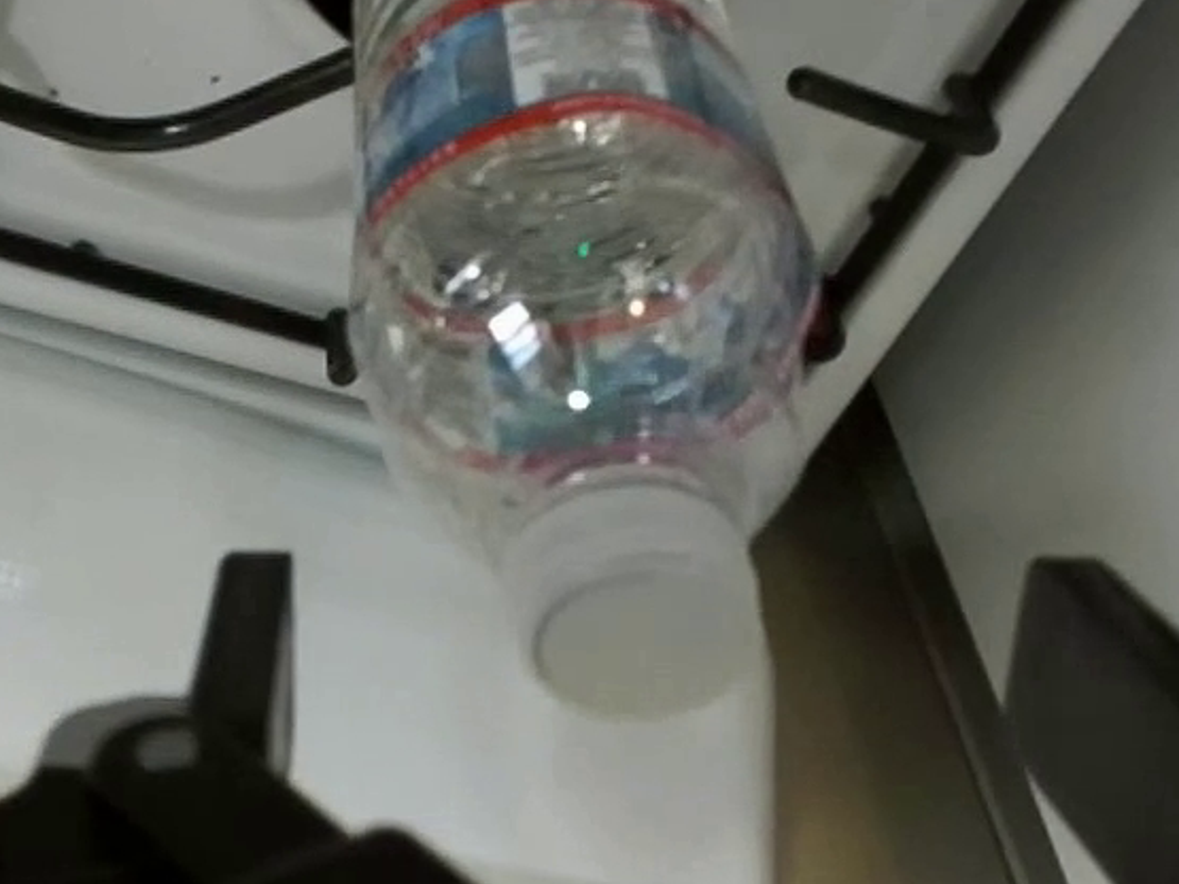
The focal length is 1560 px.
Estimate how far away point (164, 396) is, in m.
0.38
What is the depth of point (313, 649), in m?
0.36
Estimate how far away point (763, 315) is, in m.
0.20
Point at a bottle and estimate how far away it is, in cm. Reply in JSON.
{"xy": [589, 281], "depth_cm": 19.2}
